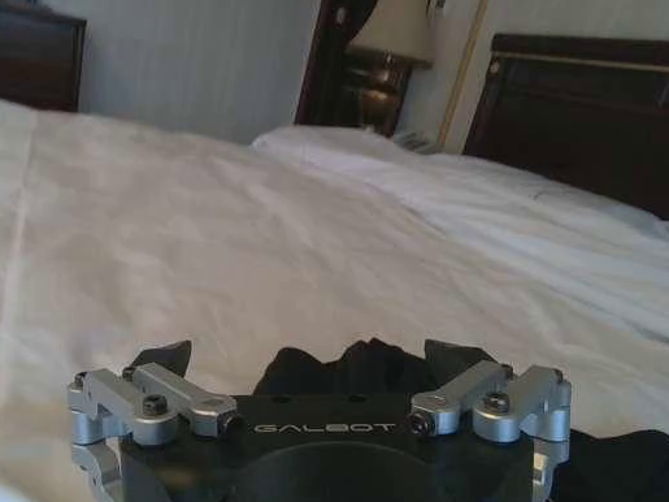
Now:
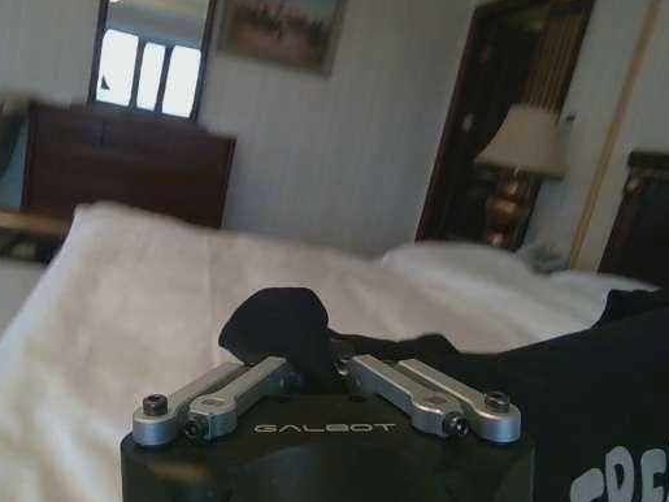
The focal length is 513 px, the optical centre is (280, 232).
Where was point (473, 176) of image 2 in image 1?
[346, 68]
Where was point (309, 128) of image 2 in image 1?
[173, 14]
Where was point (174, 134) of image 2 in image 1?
[5, 12]
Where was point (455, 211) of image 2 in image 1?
[329, 108]
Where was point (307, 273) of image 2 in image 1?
[163, 148]
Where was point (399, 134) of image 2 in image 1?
[271, 25]
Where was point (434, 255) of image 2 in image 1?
[307, 136]
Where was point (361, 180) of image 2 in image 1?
[233, 75]
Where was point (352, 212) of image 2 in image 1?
[225, 111]
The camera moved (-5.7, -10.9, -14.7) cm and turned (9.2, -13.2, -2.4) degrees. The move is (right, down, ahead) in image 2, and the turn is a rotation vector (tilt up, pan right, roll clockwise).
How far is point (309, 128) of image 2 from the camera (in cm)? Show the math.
In image 1: (173, 14)
Lens distortion: small
Without the rotation = (173, 14) rotated by (-9.2, 13.2, 2.4) degrees = (302, 107)
Parallax in y = 107 − 128 = -21 px
Pixels from centre = 107 − 232 = -125 px
Depth = (focal length × move down − pixels from centre × move ahead) ÷ parallax = (513 × (-10.9) − (-125) × (-14.7)) ÷ (-21) = (-5591.7 − 1837.5) ÷ (-21) = -7429.2 ÷ (-21) = 353.8 cm
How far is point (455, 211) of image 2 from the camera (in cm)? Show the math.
In image 1: (329, 108)
Lens distortion: small
Without the rotation = (329, 108) rotated by (-9.2, 13.2, 2.4) degrees = (454, 194)
Parallax in y = 194 − 211 = -17 px
Pixels from centre = 194 − 232 = -38 px
Depth = (focal length × move down − pixels from centre × move ahead) ÷ parallax = (513 × (-10.9) − (-38) × (-14.7)) ÷ (-17) = (-5591.7 − 558.6) ÷ (-17) = -6150.3 ÷ (-17) = 361.8 cm
